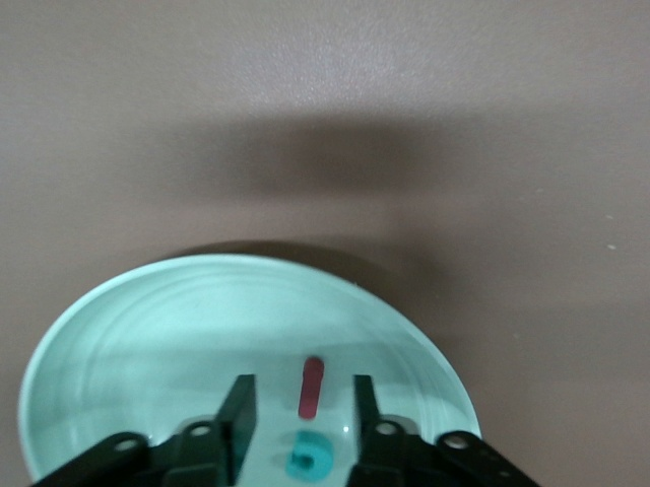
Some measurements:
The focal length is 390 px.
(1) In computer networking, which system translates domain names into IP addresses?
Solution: DNS (Domain Name System)
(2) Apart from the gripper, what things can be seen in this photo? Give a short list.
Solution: Mint plate, red stick-like piece, teal piece with a hole
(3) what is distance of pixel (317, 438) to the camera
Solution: 18.3 centimetres
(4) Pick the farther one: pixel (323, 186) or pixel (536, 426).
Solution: pixel (536, 426)
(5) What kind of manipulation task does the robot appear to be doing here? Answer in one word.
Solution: Picking
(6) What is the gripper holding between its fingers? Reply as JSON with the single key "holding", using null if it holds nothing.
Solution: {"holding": null}
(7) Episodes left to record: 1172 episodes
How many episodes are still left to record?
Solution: 1172 episodes
